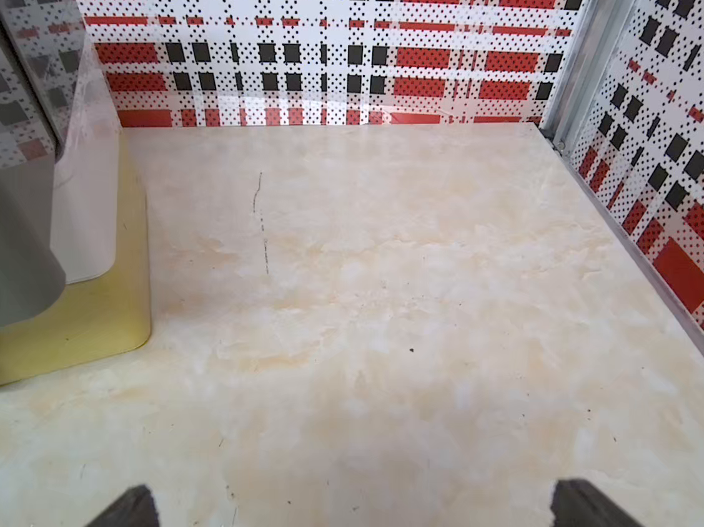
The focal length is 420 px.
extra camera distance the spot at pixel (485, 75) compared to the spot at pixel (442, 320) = 21.4 cm
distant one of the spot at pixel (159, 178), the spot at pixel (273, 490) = the spot at pixel (159, 178)
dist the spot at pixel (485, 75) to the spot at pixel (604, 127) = 16.3 cm
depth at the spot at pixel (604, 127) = 53.8 cm
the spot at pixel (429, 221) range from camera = 42.7 cm
